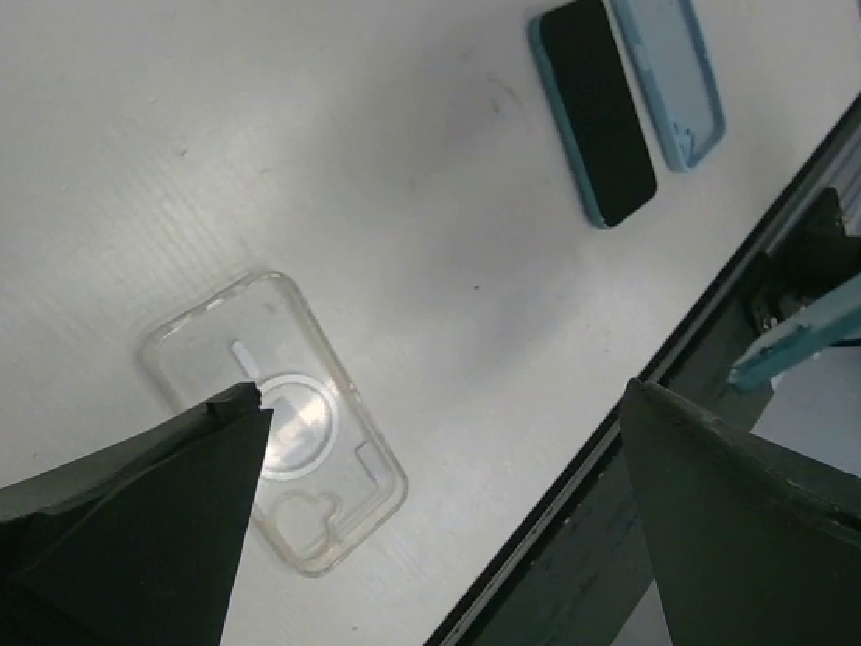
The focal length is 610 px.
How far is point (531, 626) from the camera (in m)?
0.429
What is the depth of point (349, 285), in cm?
32.3
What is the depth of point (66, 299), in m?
0.248
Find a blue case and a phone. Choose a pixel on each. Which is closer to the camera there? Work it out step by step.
Blue case: pixel (654, 11), depth ≈ 44.3 cm
Phone: pixel (575, 47), depth ≈ 39.5 cm
Compare the depths: 39.5 < 44.3
Closer: phone
